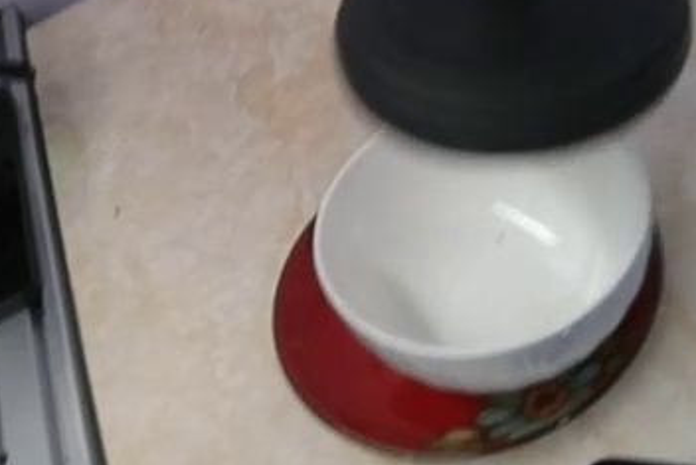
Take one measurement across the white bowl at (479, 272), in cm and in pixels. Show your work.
Physical size ≈ 11.3 cm
Opposite edges: (316, 260), (644, 271)
Size in pixels = √((644 - 316)² + (271 - 260)²) = 328 px
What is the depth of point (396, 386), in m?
0.374
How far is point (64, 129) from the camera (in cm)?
61.3
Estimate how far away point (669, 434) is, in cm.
33.0
